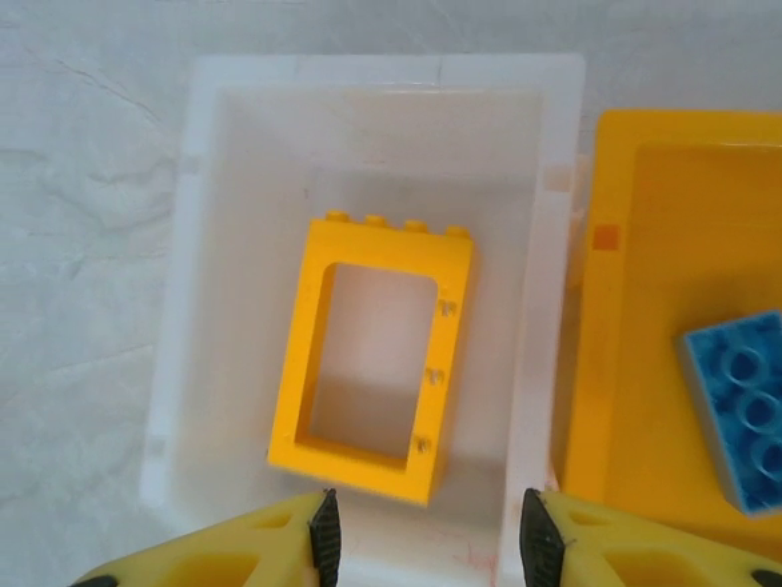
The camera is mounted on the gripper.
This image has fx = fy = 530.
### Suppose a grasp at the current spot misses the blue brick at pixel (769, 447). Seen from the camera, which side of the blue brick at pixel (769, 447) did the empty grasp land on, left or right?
left

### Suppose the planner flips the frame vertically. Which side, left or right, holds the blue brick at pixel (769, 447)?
right

